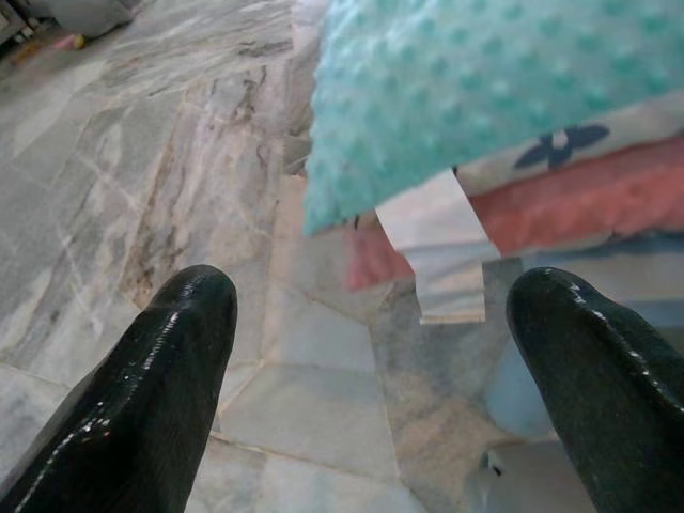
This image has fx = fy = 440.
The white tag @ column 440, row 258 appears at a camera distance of 25.2 centimeters.
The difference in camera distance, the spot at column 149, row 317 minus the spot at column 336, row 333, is -60.5 centimeters.
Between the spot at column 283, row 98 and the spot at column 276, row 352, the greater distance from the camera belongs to the spot at column 283, row 98.
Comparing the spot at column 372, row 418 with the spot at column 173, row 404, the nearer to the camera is the spot at column 173, row 404.
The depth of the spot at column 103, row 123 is 125.1 centimeters.
